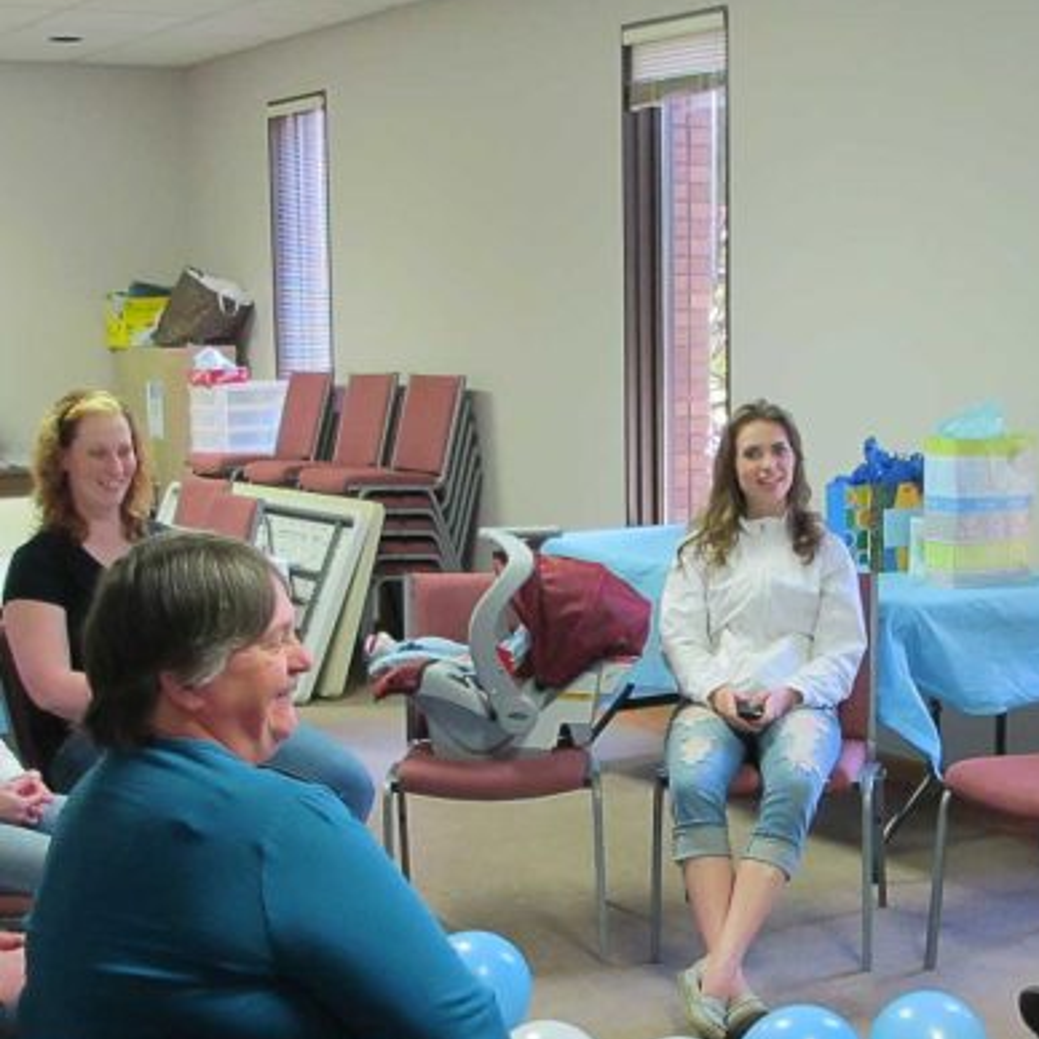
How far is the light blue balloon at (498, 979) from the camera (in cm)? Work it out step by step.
Opposite edges: (459, 931), (522, 1024)
True size ≈ 19.1 cm
Apparent size = √((522 - 459)² + (1024 - 931)²) = 112 px
Focal length ≈ 1860 px
Depth = focal length · true size / apparent size = 1860 · 19.1 / 112 = 317.2 cm
